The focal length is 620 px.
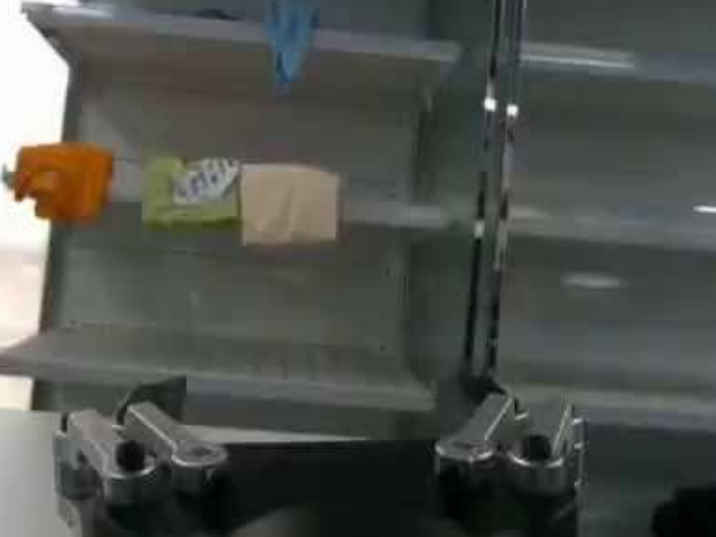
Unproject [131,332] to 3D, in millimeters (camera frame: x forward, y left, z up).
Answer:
(1451, 549, -156)

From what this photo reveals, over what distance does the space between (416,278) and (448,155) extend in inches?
13.32

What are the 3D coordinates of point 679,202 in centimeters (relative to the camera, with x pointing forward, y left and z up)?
(166.9, -82.4, 17.1)

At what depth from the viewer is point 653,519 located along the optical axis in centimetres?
147.5

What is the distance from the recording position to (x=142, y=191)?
46.31 inches

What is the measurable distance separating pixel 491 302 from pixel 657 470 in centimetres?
82.7

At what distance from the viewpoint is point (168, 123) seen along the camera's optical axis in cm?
154.3

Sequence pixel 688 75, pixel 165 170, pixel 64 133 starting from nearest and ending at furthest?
1. pixel 165 170
2. pixel 688 75
3. pixel 64 133

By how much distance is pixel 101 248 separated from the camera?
1.516 meters

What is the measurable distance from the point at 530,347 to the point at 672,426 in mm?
378

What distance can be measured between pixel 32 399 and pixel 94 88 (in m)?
0.808

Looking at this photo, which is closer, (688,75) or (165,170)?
(165,170)

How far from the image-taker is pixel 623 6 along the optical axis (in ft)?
4.798

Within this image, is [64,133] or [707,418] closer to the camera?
[707,418]

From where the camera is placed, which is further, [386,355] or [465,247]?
[386,355]

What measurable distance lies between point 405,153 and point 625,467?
3.152 ft

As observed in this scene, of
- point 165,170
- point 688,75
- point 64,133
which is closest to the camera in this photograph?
point 165,170

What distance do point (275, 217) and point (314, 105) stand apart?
19.91 inches

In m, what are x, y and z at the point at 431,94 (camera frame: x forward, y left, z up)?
(1.476, -0.171, 0.412)

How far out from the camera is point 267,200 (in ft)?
3.902

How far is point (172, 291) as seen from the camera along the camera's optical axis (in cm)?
153.7

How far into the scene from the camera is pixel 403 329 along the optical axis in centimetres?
160.6

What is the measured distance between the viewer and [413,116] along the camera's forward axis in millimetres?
1603
